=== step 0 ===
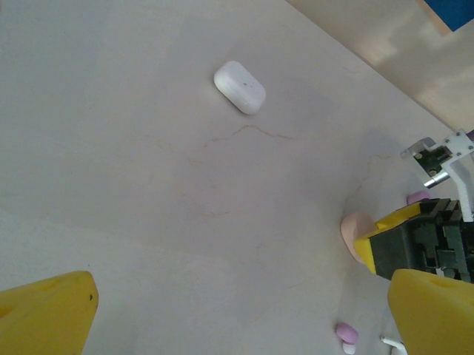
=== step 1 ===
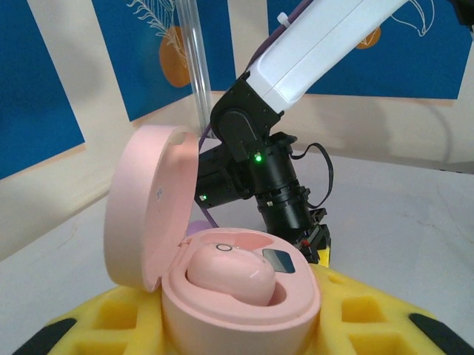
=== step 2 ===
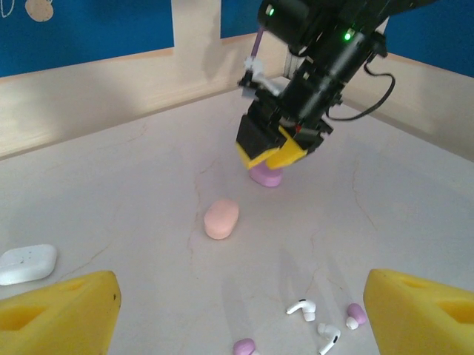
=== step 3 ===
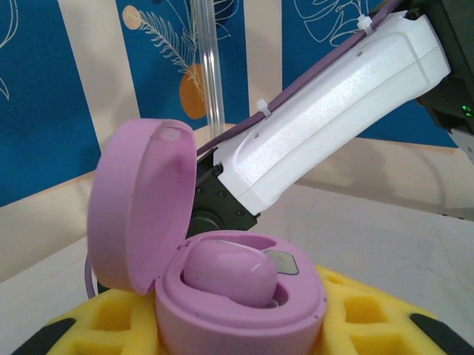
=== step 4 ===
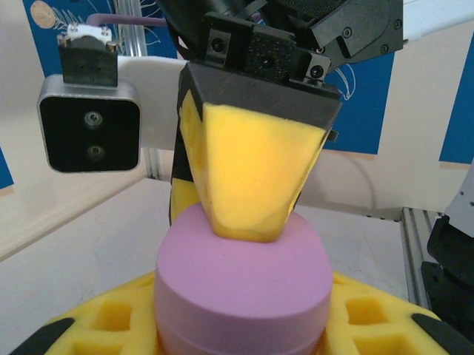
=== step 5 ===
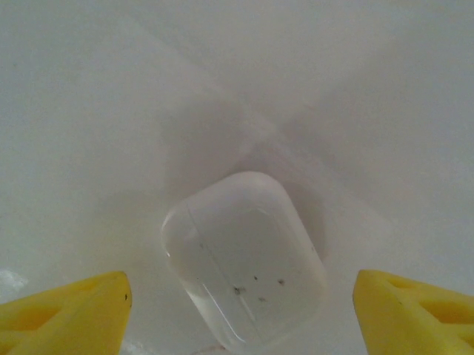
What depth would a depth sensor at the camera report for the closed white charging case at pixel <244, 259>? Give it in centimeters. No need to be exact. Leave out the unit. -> 9
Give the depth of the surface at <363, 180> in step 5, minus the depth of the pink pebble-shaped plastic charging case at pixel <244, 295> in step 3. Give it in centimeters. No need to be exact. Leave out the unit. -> 6
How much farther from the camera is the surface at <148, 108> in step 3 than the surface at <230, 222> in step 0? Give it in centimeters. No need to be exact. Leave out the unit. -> 49
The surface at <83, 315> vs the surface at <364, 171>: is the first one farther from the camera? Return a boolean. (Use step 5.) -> False
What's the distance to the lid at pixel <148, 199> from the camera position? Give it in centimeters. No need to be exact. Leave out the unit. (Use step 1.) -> 5
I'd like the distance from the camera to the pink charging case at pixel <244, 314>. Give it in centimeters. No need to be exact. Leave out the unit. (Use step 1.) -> 6
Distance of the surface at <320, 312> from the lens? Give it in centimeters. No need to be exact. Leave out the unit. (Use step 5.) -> 12
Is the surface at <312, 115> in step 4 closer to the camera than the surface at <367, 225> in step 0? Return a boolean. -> True
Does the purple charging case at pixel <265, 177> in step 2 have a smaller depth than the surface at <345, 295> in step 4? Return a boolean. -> False
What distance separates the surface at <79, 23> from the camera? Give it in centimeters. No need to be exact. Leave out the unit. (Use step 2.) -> 48
